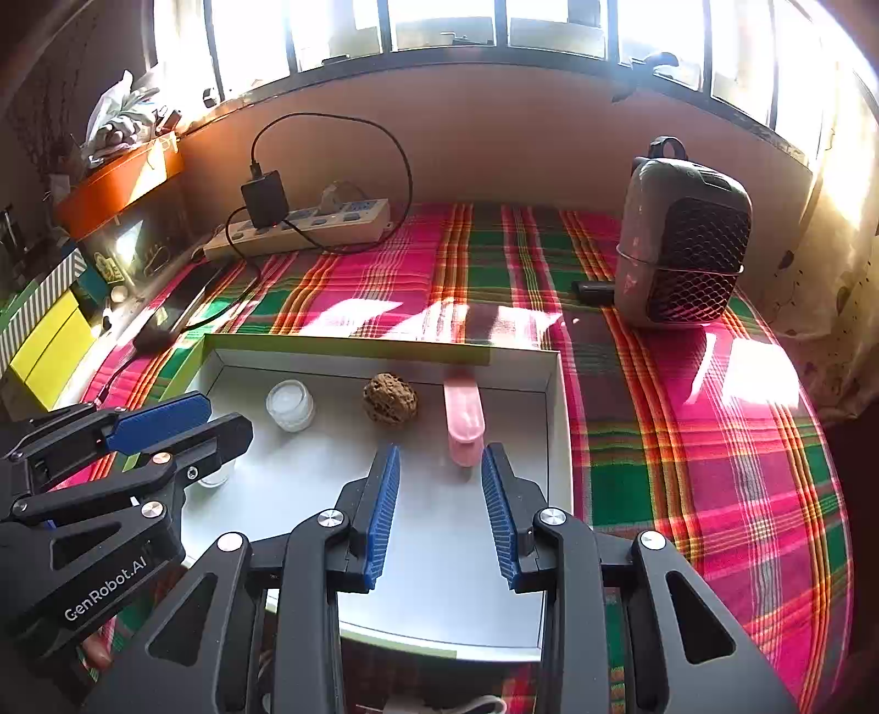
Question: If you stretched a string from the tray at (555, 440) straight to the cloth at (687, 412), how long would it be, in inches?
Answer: 4.3 in

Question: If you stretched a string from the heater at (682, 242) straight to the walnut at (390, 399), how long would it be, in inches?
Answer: 8.1 in

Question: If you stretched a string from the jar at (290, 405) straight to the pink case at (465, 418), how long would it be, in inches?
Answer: 3.9 in

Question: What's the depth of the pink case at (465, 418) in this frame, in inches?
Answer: 6.3 in

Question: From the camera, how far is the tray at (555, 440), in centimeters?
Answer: 15.8 cm

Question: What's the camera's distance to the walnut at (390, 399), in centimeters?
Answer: 16.8 cm

